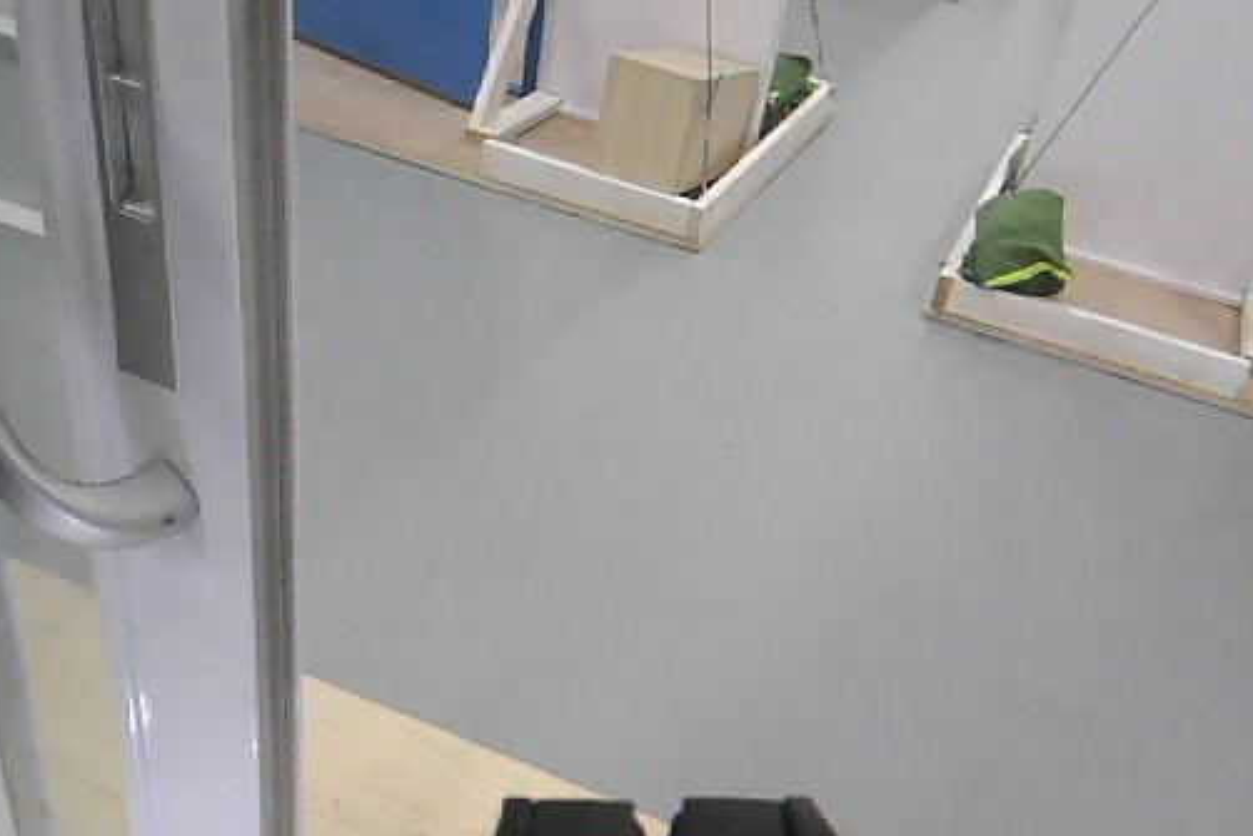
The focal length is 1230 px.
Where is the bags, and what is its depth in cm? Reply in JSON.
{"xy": [1014, 243], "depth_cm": 256.1}
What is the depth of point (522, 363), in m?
2.17
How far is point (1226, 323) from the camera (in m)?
2.81
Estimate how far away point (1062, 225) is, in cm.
272.1
